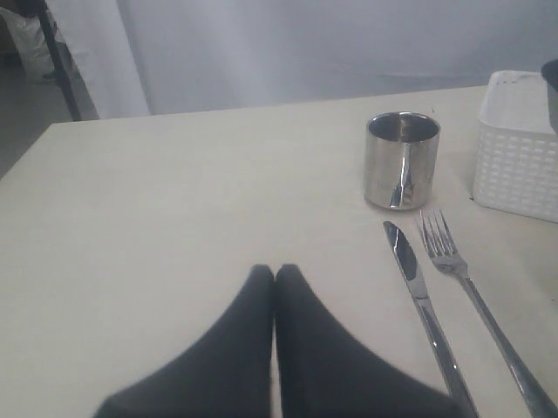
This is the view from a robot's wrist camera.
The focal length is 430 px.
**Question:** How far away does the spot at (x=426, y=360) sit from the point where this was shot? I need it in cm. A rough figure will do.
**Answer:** Looks like 29 centimeters.

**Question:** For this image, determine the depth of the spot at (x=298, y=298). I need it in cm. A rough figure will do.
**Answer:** 9 centimeters from the camera.

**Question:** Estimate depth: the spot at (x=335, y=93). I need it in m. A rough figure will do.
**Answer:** Close to 0.87 meters.

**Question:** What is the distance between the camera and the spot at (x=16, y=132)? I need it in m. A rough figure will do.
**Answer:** I'd estimate 2.31 meters.

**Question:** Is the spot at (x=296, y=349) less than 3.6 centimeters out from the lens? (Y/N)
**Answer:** N

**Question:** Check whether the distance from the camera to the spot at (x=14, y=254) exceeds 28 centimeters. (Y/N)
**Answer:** Y

